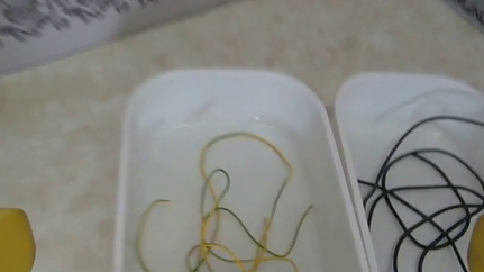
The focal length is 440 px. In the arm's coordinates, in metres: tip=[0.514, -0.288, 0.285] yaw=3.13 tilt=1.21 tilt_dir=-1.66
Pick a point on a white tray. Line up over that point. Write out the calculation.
White tray: at (179, 109)
Going straight down, the gripper lands: below the image
Gap right in the image ≈ -0.020 m
Gap up in the image ≈ 0.206 m
Image right, in the arm's axes = (cos(yaw), sin(yaw)) = (cos(3.13), sin(3.13)) = (-1.000, 0.012)
Image up, in the arm's axes = (-sin(yaw), cos(yaw)) = (-0.012, -1.000)
Move = gap right × image right + gap up × image up = -0.020 × (-1.000, 0.012) + 0.206 × (-0.012, -1.000) = (0.018, -0.206) m
Goal = tip + move = (0.514, -0.288) + (0.018, -0.206) = (0.532, -0.494) m
Length of the move = √(0.018² + (-0.206)²) = 0.207 m
Lined up before the move (within 0.02 m)? 0.207 ≥ 0.02, so no
